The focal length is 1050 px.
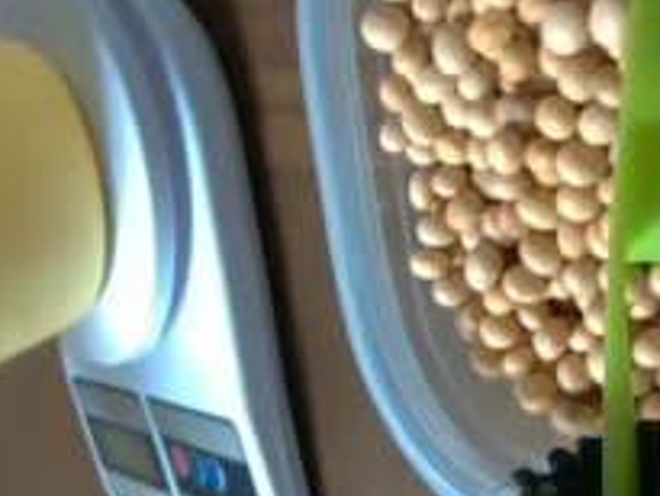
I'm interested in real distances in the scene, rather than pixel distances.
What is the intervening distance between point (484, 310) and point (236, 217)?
0.588 ft

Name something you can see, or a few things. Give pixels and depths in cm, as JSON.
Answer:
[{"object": "tub", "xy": [423, 404], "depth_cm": 17.6}]

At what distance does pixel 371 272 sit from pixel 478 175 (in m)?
0.025

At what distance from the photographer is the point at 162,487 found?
1.415 ft

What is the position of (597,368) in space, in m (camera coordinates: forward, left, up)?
(0.161, -0.042, -0.019)

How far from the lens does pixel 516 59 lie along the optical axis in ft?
0.516

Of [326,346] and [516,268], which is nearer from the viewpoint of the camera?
[516,268]

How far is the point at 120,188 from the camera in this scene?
1.151 feet

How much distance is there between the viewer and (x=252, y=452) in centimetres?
35.3

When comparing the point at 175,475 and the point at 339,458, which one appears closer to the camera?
the point at 339,458

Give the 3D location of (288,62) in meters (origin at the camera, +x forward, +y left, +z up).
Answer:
(0.327, 0.011, 0.056)

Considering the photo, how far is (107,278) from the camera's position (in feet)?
1.219

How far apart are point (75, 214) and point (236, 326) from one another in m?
0.059

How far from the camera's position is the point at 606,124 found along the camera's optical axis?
0.149m

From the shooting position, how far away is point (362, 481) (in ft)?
1.123

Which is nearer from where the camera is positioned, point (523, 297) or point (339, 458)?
point (523, 297)

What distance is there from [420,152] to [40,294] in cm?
20.3

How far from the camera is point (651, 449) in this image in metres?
0.089
